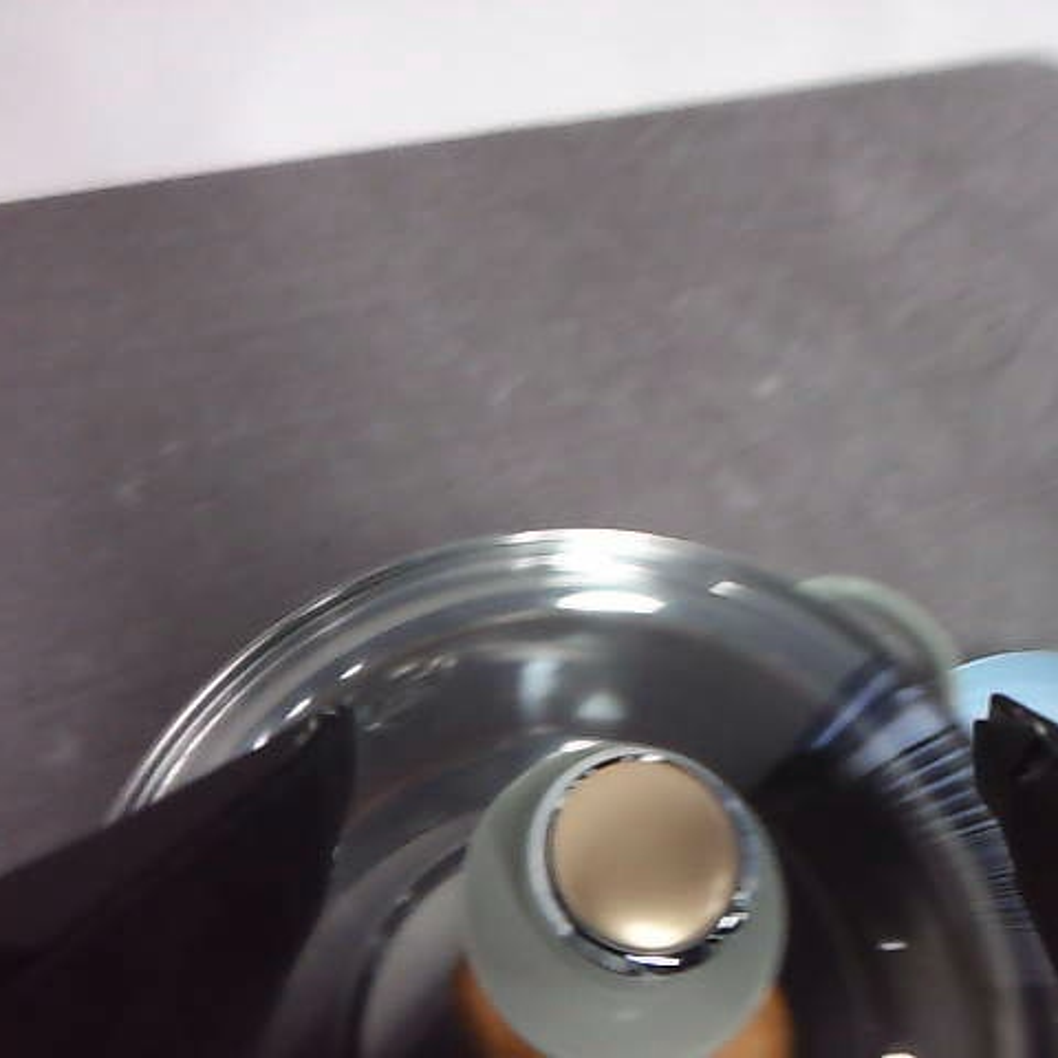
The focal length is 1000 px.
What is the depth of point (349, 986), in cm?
28.7
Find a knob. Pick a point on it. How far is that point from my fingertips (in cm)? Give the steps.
Where the fingertips would meet: pixel (668, 732), depth ≈ 13.3 cm
Knob: pixel (627, 884), depth ≈ 20.0 cm
Ahead = object depth - fingertip depth = 20.0 - 13.3 = 6.7 cm
Right of the fingertips ≈ -0.8 cm
Down from the fingertips ≈ 4.4 cm
Straight-line distance = sqrt(ahead^2 + right^2 + down^2) = sqrt(6.7^2 + (-0.8)^2 + 4.4^2) = 8.1 cm
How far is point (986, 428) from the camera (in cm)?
59.2
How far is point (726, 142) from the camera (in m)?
0.743
